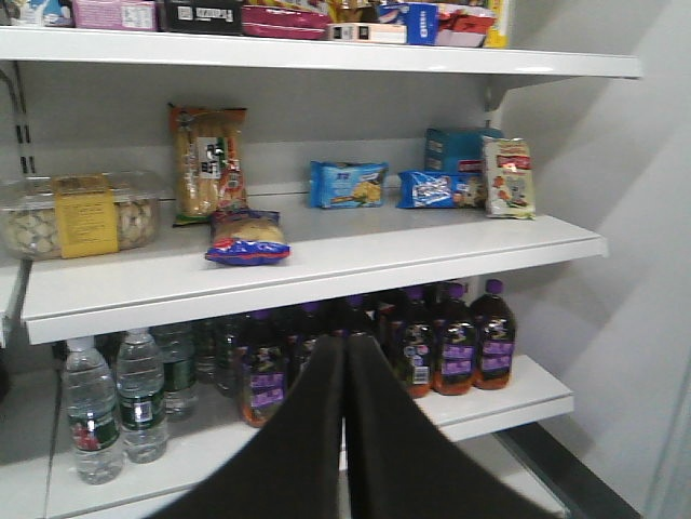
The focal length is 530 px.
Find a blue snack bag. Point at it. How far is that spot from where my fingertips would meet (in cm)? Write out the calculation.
Where the fingertips would meet: at (347, 376), depth ~ 12.0 cm
Blue snack bag: at (339, 184), depth ~ 100.3 cm
Ahead = object depth - fingertip depth = 100.3 - 12.0 = 88.3 cm
Right of the fingertips ~ -1.5 cm
Down from the fingertips ~ -14.0 cm
Distance = sqrt(ahead**2 + right**2 + down**2) = sqrt(88.3**2 + (-1.5)**2 + (-14.0)**2) = 89.4 cm
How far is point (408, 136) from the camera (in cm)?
113.1
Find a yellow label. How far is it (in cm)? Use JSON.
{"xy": [84, 204], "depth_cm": 71.5}
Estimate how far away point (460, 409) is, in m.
0.93
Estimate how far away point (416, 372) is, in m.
0.94
